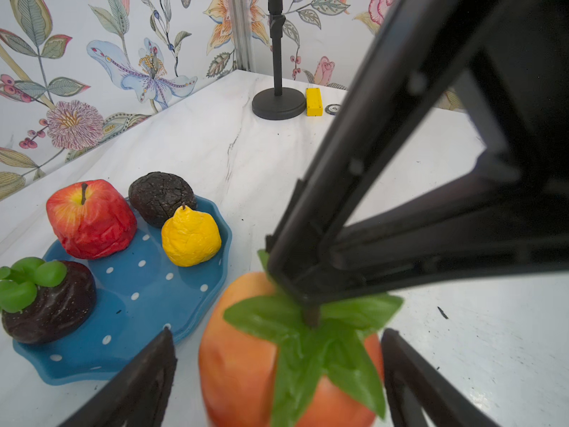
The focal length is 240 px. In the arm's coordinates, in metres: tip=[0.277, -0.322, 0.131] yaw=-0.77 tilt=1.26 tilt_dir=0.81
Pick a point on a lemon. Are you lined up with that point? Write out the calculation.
Lemon: at (190, 233)
Spot straight below the gripper: (285, 401)
Error right in the image ≈ -0.082 m
Error up in the image ≈ 0.108 m
Image right, in the arm's axes = (cos(yaw), sin(yaw)) = (cos(-0.77), sin(-0.77)) = (0.718, -0.696)
Image up, in the arm's axes = (-sin(yaw), cos(yaw)) = (0.696, 0.718)
Move = error right × image right + error up × image up = -0.082 × (0.718, -0.696) + 0.108 × (0.696, 0.718) = (0.016, 0.135) m
New position = tip + move = (0.277, -0.322) + (0.016, 0.135) = (0.293, -0.187) m
Length of the move = √(0.016² + 0.135²) = 0.136 m
Lined up (within 0.02 m)? 0.136 ≥ 0.02, so no
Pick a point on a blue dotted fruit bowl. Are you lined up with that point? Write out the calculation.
Blue dotted fruit bowl: at (152, 295)
Spot straight below the gripper: (285, 401)
Error right in the image ≈ -0.126 m
Error up in the image ≈ 0.077 m
Image right, in the arm's axes = (cos(yaw), sin(yaw)) = (cos(-0.77), sin(-0.77)) = (0.718, -0.696)
Image up, in the arm's axes = (-sin(yaw), cos(yaw)) = (0.696, 0.718)
Move = error right × image right + error up × image up = -0.126 × (0.718, -0.696) + 0.077 × (0.696, 0.718) = (-0.037, 0.143) m
New position = tip + move = (0.277, -0.322) + (-0.037, 0.143) = (0.240, -0.179) m
Length of the move = √((-0.037)² + 0.143²) = 0.148 m
Lined up (within 0.02 m)? 0.148 ≥ 0.02, so no
